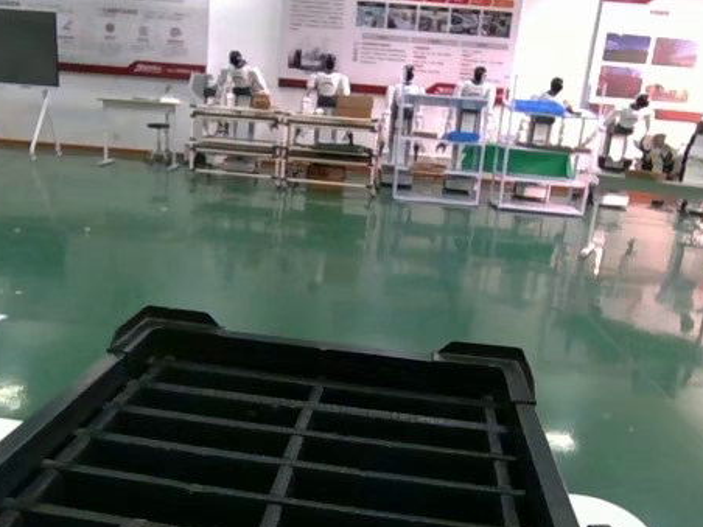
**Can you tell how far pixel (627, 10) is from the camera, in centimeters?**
605.2 centimeters, roughly.

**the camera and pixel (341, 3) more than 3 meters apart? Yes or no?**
yes

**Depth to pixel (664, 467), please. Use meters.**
Its depth is about 2.039 meters.

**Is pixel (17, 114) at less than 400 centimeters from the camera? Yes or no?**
no

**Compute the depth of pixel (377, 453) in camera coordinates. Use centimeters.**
Roughly 42.3 centimeters from the viewpoint.

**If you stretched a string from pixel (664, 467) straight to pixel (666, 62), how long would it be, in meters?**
Roughly 5.291 meters in a straight line.

